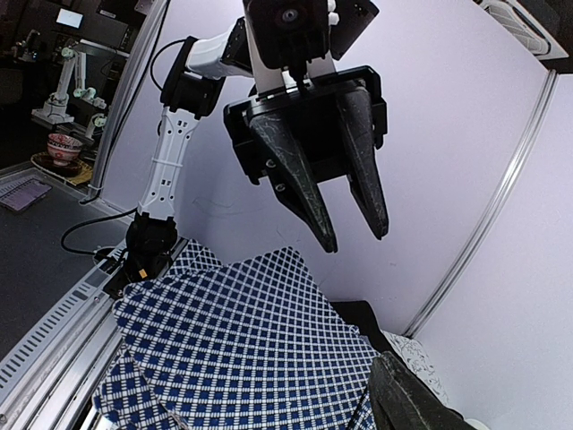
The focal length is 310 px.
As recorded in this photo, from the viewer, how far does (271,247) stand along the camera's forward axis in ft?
2.592

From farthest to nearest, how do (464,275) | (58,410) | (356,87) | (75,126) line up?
(75,126) → (464,275) → (58,410) → (356,87)

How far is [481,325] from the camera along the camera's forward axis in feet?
2.083

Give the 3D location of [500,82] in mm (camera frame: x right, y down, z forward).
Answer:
(582, -358, 644)

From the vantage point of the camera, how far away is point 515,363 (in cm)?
48.3

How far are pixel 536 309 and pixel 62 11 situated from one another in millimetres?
5038

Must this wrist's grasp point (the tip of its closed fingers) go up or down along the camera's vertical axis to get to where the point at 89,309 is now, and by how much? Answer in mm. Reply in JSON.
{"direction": "down", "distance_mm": 109}

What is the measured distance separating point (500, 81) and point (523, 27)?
6.620ft

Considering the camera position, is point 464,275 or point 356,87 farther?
point 464,275

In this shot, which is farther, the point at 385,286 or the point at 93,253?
the point at 385,286

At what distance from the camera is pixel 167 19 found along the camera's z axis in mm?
590

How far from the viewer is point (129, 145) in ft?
2.296

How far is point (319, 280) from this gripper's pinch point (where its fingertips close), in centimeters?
74.4

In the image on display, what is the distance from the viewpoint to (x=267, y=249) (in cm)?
79.1

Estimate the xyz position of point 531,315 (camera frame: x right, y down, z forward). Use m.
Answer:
(0.542, 0.227, 0.502)

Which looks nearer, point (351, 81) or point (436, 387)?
point (351, 81)

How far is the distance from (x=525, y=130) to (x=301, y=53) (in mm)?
891

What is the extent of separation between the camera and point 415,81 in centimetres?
65.5

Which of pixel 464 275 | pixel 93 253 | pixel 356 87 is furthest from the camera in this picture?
pixel 464 275

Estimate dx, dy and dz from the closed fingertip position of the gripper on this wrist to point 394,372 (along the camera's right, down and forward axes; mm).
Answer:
(29, -7, -18)

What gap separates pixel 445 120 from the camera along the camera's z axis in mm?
684

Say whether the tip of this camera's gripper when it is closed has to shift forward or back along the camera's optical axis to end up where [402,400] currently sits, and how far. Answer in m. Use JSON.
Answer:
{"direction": "back", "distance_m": 0.030}

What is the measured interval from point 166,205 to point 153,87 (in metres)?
0.352

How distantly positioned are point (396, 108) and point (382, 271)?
0.438m

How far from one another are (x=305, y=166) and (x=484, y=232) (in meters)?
0.827

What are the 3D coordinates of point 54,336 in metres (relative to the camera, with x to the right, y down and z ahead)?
(-0.348, 0.183, 0.336)

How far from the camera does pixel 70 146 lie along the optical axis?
737 millimetres
